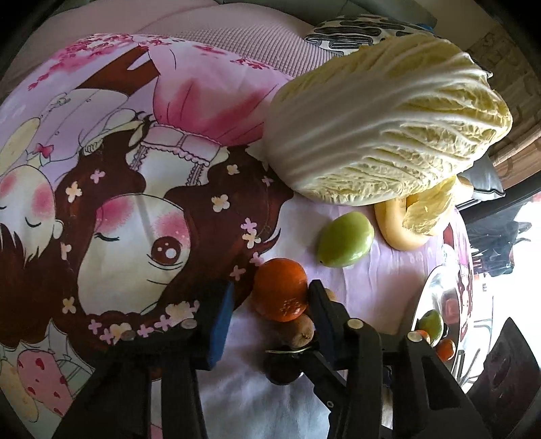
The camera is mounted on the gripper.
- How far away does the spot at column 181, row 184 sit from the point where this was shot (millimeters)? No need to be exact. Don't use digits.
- one hundred thirty-one millimetres
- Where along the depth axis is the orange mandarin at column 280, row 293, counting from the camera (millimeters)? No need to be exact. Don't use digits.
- one hundred fifteen millimetres
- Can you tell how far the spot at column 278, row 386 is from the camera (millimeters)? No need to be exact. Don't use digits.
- one hundred twenty-one millimetres
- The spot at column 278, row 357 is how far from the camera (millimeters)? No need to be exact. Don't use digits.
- one hundred twenty-one millimetres
